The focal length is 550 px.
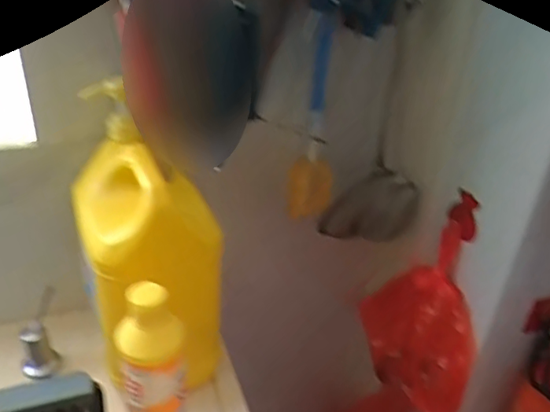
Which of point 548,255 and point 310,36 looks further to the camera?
point 548,255

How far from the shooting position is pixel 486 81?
570 mm

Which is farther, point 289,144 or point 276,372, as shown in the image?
point 276,372

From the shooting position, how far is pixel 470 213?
2.159ft

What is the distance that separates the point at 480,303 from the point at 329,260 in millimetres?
238

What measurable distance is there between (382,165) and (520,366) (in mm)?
318

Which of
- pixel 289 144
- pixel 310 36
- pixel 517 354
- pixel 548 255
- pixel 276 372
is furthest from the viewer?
pixel 276 372

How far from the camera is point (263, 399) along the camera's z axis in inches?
42.24

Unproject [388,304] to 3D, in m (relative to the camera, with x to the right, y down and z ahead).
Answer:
(0.156, 0.136, 0.761)

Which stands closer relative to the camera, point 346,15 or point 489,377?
point 346,15

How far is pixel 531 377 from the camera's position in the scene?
2.339 ft

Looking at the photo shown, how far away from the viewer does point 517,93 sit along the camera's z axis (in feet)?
1.746

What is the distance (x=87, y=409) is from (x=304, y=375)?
462 millimetres

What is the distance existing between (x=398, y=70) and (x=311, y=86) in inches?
3.94

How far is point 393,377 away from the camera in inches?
30.07

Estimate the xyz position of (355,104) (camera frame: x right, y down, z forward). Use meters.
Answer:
(0.094, -0.119, 0.643)

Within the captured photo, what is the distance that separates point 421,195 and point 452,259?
9.2 cm

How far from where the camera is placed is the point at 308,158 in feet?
2.069

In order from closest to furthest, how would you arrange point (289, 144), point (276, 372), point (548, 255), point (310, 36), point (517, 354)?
1. point (310, 36)
2. point (289, 144)
3. point (517, 354)
4. point (548, 255)
5. point (276, 372)

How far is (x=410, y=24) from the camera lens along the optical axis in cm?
63.8

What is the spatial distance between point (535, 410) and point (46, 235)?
26.59 inches

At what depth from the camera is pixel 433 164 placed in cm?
67.6

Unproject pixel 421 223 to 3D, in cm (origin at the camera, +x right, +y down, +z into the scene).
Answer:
(19.2, 2.3, 72.5)
